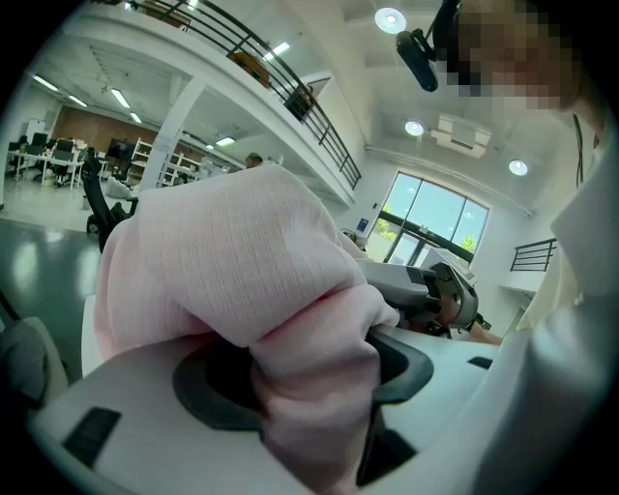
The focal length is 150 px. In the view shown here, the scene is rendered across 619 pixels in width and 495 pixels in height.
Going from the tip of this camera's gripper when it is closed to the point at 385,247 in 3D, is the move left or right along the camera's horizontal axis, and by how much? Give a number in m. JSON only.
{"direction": "right", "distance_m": 2.778}

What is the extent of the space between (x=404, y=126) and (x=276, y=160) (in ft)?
16.205

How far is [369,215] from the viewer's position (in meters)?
5.127

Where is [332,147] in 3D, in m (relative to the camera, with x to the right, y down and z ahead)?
(0.678, -2.895, 3.618)

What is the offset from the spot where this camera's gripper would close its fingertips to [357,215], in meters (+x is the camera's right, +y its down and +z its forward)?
(1.858, -1.374, 5.217)

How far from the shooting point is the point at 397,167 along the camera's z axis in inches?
185.87

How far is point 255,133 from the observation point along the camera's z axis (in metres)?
2.754

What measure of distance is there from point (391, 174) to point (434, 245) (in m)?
3.046

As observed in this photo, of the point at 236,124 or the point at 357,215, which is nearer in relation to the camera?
the point at 236,124

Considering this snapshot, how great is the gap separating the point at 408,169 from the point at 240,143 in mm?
5909

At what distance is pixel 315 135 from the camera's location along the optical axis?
3.072m

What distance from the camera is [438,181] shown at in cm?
394.8

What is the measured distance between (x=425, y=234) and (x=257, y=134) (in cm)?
576.4

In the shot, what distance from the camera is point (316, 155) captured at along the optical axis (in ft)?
10.169

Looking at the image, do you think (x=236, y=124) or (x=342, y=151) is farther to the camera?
(x=342, y=151)

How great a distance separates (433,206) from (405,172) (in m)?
1.659

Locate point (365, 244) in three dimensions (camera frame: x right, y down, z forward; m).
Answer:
(1.988, -0.200, 4.925)

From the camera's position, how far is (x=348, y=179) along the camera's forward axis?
4.910m

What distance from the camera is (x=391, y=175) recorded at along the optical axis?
4822 mm

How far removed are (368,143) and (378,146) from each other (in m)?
0.444

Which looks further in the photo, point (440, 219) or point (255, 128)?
point (440, 219)

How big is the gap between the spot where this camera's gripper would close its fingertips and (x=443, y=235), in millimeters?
6007

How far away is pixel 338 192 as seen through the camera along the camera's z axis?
4496 mm

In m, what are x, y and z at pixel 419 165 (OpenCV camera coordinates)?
(3.977, -3.018, 4.087)
